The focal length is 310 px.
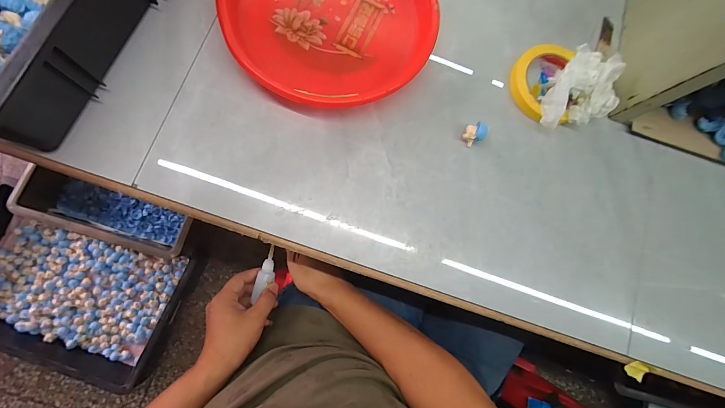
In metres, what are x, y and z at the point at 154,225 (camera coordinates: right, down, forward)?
(-0.584, 0.060, 0.882)

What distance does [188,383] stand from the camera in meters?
0.365

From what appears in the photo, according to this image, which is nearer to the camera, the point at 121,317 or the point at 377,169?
the point at 377,169

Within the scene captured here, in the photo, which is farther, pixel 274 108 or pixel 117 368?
pixel 117 368

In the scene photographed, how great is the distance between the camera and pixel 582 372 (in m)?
0.971

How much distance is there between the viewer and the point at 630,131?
0.421 meters

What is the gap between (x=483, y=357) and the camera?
47.7 cm

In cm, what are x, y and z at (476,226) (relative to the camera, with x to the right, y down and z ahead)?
(13.8, 2.7, 37.9)

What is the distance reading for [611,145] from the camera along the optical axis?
421mm

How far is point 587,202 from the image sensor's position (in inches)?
15.72

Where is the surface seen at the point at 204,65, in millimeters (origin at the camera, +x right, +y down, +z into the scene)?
(-186, -163, 369)

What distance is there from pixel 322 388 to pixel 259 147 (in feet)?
0.899

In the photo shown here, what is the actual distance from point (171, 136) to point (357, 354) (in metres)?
0.346

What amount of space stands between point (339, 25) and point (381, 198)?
0.225 metres

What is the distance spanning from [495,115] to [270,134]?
283 mm

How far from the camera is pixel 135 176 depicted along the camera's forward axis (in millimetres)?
339

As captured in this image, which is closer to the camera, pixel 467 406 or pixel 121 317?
pixel 467 406

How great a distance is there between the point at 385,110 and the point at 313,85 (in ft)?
0.301

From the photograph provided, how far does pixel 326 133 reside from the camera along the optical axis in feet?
1.231

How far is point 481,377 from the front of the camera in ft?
1.554

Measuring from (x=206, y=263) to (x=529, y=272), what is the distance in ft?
3.094
